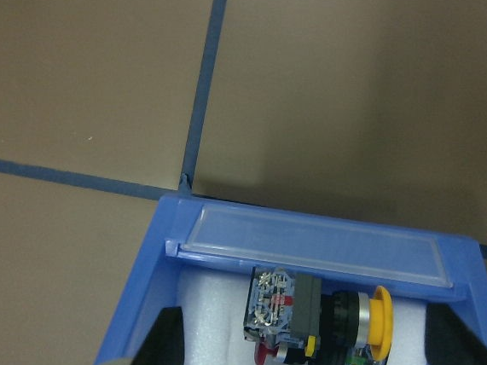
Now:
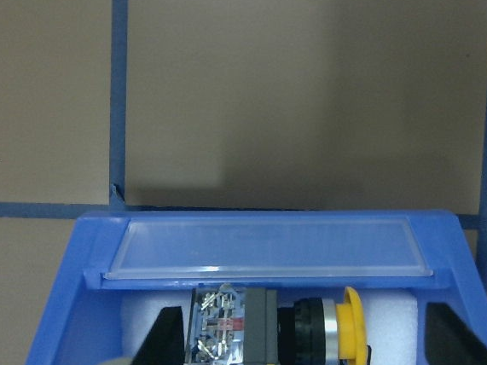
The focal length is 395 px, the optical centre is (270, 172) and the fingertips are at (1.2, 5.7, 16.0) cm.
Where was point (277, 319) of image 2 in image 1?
[320, 301]
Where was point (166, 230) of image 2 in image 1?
[233, 217]
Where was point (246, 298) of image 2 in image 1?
[295, 281]
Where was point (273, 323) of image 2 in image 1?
[317, 304]
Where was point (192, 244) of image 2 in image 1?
[254, 231]
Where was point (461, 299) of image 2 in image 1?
[475, 309]
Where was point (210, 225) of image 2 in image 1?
[270, 219]
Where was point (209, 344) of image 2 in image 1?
[263, 313]
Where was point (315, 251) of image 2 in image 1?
[355, 252]
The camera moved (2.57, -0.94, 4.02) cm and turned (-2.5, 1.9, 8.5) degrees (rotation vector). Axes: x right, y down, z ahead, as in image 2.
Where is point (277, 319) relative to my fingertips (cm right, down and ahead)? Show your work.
Same point in image 1: (320, 301)
Lens distortion: small
Without the rotation = (320, 301) rotated by (2.5, -1.9, -8.5) degrees = (323, 274)
Shift in x = 323 - 277 = 46 px
Pixels from centre = 323 - 270 = 53 px
Depth = (focal length * move right - pixels from centre * move ahead) / shift = (395 * 2.57 - 53 * 4.02) / 46 = (1015.15 - 213.06) / 46 = 802.09 / 46 = 17.4 cm
Right of the camera = (x - centre x) * depth / focal length = (277 - 270) * 17.4 / 395 = 0.3 cm
Down from the camera = (y - centre y) * depth / focal length = (319 - 172) * 17.4 / 395 = 6.5 cm
From the fingertips = (right, down, depth) - fingertips = (0.3, 6.5, 17.4) - (1.2, 5.7, 16.0) = (-0.9, 0.8, 1.4) cm
Between the fingers? maybe
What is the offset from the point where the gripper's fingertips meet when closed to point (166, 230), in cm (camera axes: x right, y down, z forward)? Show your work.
Same point in image 1: (233, 217)
Lens distortion: small
Without the rotation = (233, 217) rotated by (2.5, -1.9, -8.5) degrees = (226, 206)
Shift in x = 226 - 166 = 60 px
Pixels from centre = 226 - 270 = -44 px
Depth = (focal length * move right - pixels from centre * move ahead) / shift = (395 * 2.57 - (-44) * 4.02) / 60 = (1015.15 - (-176.88)) / 60 = 1192.03 / 60 = 19.9 cm
Right of the camera = (x - centre x) * depth / focal length = (166 - 270) * 19.9 / 395 = -5.2 cm
Down from the camera = (y - centre y) * depth / focal length = (230 - 172) * 19.9 / 395 = 2.9 cm
From the fingertips = (right, down, depth) - fingertips = (-5.2, 2.9, 19.9) - (1.2, 5.7, 16.0) = (-6.4, -2.8, 3.9) cm
Between the fingers? no
